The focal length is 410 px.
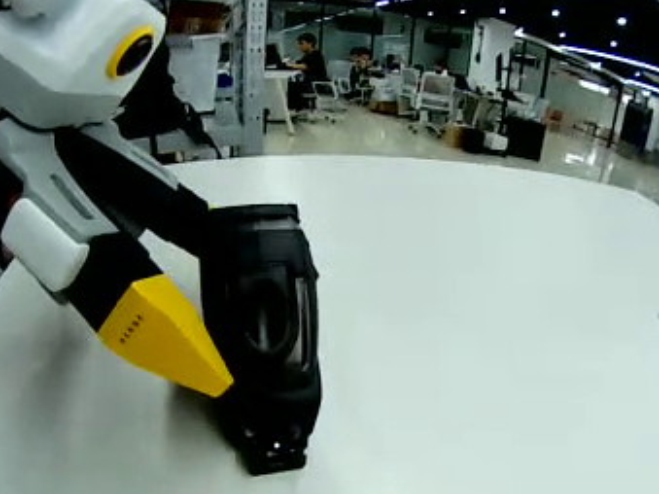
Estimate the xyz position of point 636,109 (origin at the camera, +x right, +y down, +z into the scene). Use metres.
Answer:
(4.708, -2.388, 4.832)

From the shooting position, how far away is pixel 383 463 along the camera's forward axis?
158mm

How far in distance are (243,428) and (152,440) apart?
46mm

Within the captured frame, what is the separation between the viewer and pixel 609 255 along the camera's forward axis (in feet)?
1.323

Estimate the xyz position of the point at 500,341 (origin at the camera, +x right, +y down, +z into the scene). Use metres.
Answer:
(0.111, 0.057, 0.243)

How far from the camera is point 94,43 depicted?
12.5 cm

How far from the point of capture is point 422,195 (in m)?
0.485

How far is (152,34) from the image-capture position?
153 millimetres

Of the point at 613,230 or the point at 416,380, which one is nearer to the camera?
the point at 416,380

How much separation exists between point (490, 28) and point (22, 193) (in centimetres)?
650.5

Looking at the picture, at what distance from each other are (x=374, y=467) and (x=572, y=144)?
6.127 meters

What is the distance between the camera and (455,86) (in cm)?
491.2

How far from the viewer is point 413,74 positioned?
509.6 cm

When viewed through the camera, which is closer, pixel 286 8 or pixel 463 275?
pixel 463 275

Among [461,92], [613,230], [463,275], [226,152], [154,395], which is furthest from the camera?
[461,92]

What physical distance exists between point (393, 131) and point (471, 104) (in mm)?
1033

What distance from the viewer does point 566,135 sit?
541.2 cm

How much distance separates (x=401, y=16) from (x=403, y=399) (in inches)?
264.93

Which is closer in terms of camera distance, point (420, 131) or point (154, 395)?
point (154, 395)

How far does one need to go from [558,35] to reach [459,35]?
5.312 ft

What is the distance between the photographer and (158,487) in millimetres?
136

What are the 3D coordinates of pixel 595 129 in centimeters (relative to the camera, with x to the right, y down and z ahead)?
(408.9, -202.0, 526.2)

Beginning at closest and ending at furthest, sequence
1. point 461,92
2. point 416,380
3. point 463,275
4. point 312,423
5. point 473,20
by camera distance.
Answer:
point 312,423 → point 416,380 → point 463,275 → point 461,92 → point 473,20
